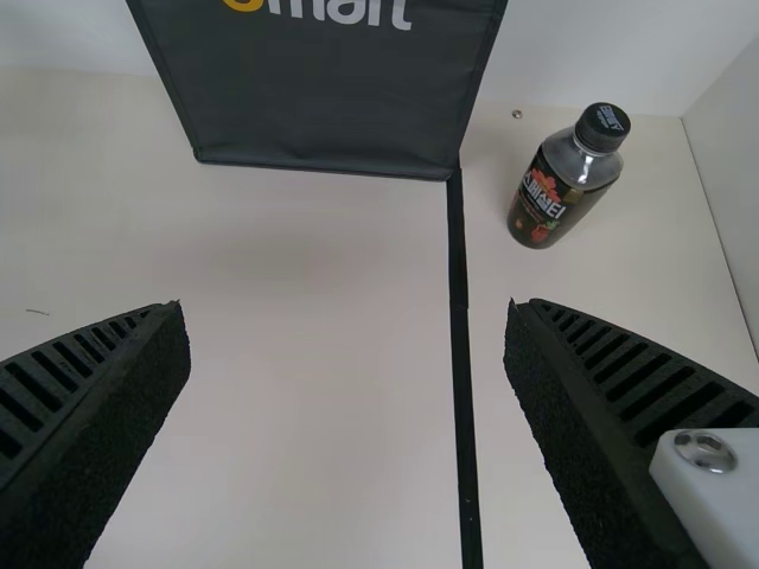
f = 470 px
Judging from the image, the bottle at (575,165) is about 16.2 centimetres long.
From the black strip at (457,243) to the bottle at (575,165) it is 14.9 centimetres.
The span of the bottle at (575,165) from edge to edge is 7.0 centimetres.
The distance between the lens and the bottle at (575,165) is 39.5 centimetres.
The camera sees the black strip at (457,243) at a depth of 50.3 centimetres.
